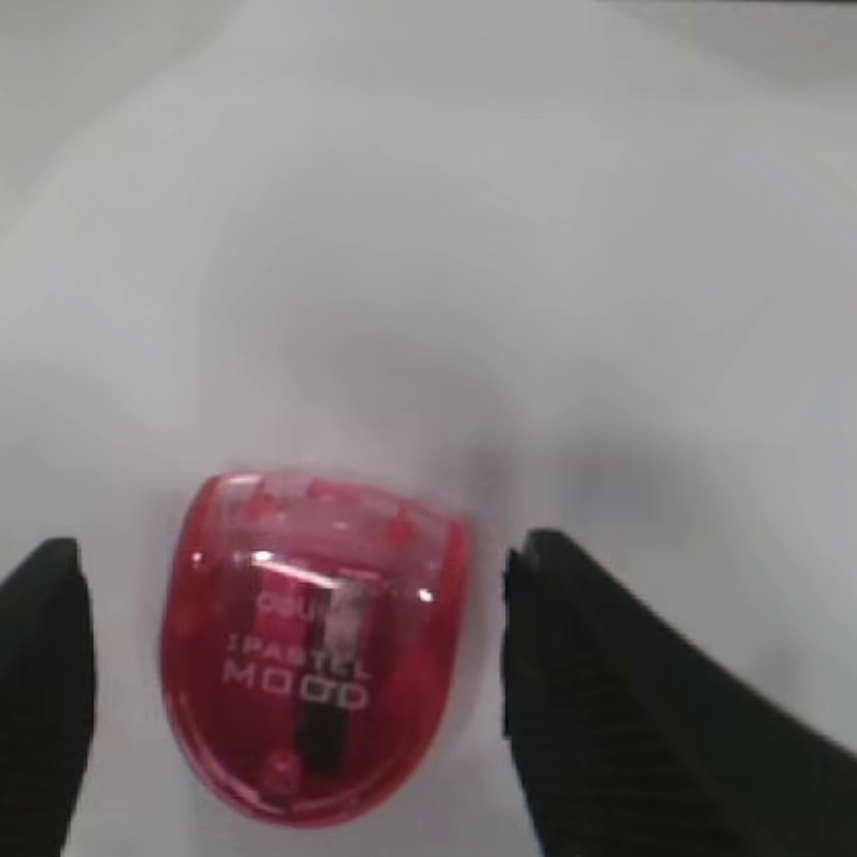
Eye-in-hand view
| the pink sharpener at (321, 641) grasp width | 4 centimetres. |
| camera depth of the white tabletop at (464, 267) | 14 centimetres. |
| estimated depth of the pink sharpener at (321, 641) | 12 centimetres. |
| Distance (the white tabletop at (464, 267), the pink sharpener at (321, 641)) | 5 centimetres. |
